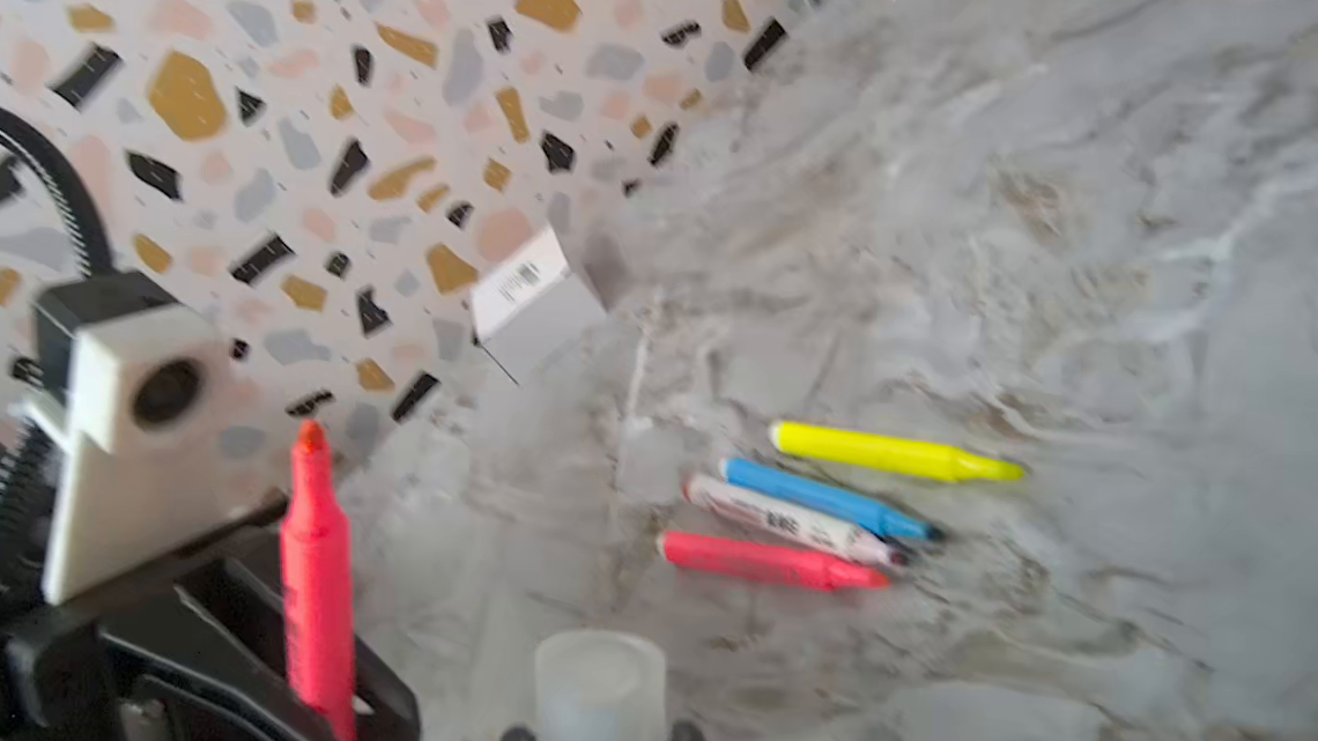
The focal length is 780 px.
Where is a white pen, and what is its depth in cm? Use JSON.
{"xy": [806, 527], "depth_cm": 35.7}
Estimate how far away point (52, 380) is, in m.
0.213
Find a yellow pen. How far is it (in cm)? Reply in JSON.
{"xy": [898, 456], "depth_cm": 35.8}
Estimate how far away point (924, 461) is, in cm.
34.8
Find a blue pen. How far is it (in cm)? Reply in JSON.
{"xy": [745, 475], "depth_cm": 40.1}
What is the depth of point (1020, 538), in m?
0.312
